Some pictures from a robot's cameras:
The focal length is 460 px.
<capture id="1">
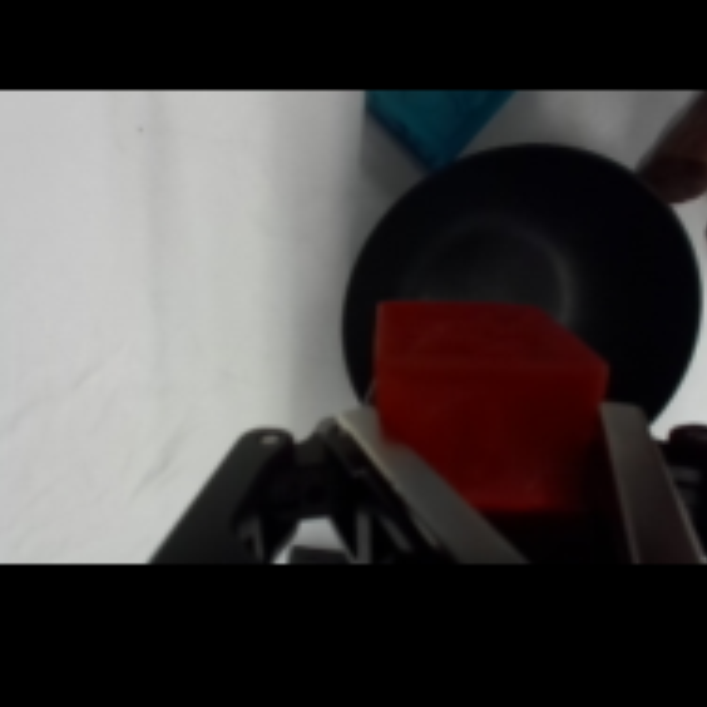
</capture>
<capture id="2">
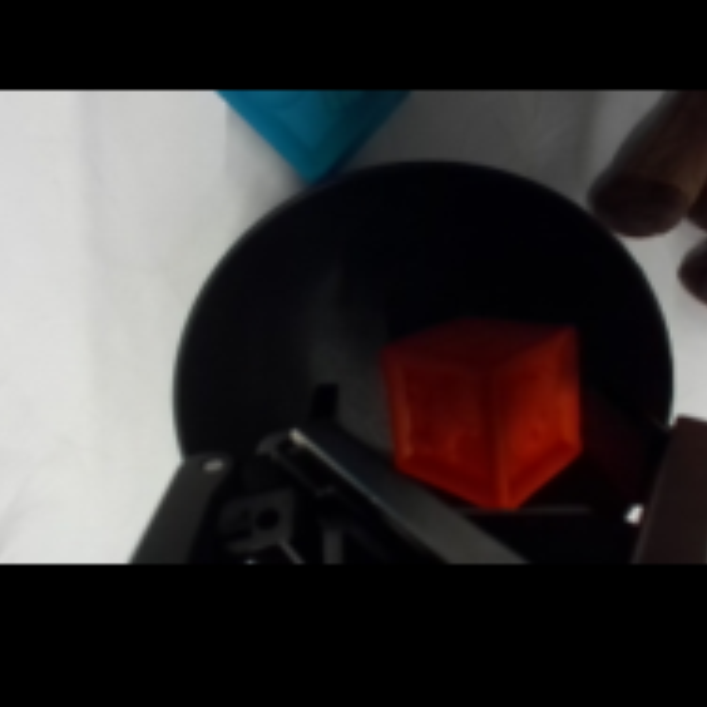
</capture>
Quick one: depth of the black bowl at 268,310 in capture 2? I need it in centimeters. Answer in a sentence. The black bowl at 268,310 in capture 2 sits about 19.1 centimetres away.
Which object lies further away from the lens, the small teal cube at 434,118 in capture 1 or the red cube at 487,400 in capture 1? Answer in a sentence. I think the small teal cube.
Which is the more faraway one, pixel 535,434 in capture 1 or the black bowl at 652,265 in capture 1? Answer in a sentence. The black bowl at 652,265 in capture 1 is the more distant one.
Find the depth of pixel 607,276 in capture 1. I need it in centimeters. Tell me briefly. About 25.6 centimetres.
